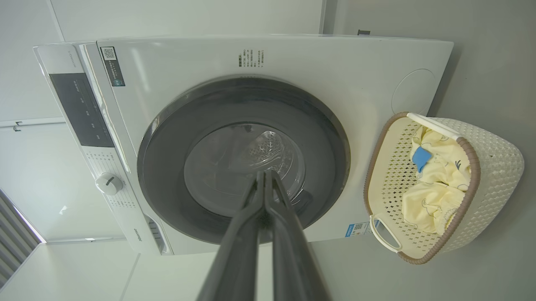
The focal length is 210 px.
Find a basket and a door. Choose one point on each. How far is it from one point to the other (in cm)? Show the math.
Basket: at (494, 167), depth ~ 29.8 cm
Door: at (167, 146), depth ~ 40.8 cm
Gap in the image plane ~ 53.9 cm
Depth gap = 40.8 - 29.8 = 11.0 cm
Straight-line distance = sqrt(gap in the image plane**2 + depth gap**2) = sqrt(53.9**2 + 11.0**2) = 55.0 cm
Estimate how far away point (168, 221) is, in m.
0.496
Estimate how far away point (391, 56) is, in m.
0.398
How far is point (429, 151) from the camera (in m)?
0.437
